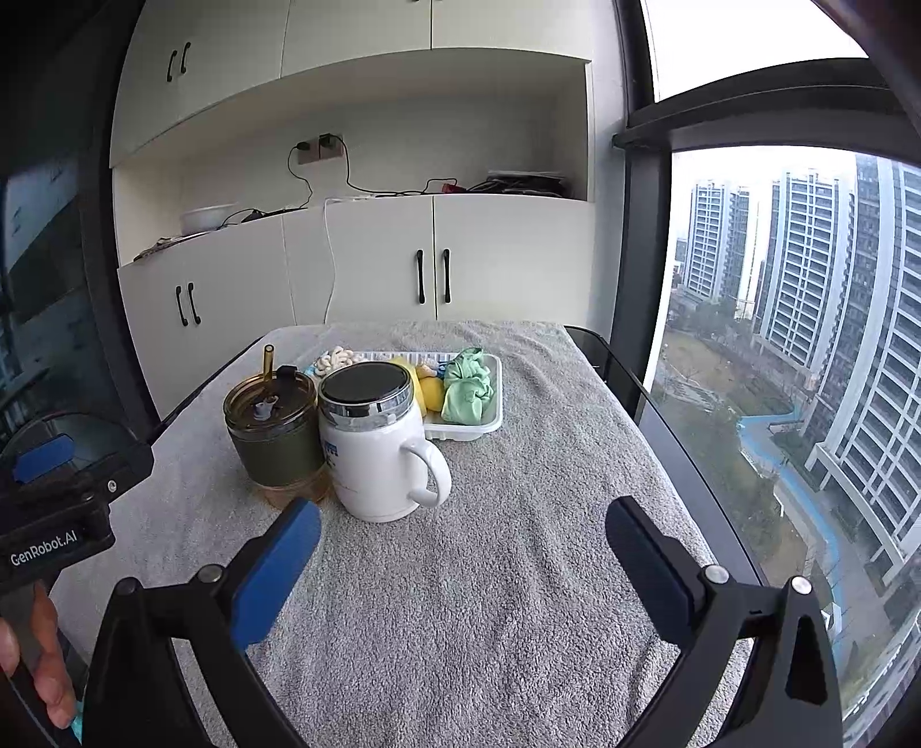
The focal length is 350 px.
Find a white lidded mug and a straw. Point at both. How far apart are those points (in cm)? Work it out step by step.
White lidded mug: at (380, 443), depth ~ 25.6 cm
Straw: at (269, 361), depth ~ 24.9 cm
Offset across the image ~ 11.2 cm
Depth offset = 25.6 - 24.9 = 0.7 cm
Straight-line distance = sqrt(offset across the image**2 + depth offset**2) = sqrt(11.2**2 + 0.7**2) = 11.2 cm
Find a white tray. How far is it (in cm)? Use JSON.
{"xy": [494, 423], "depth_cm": 37.0}
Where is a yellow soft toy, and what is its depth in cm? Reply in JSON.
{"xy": [429, 392], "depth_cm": 42.9}
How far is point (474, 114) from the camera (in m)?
0.898
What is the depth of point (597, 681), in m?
0.164
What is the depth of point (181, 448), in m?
0.371
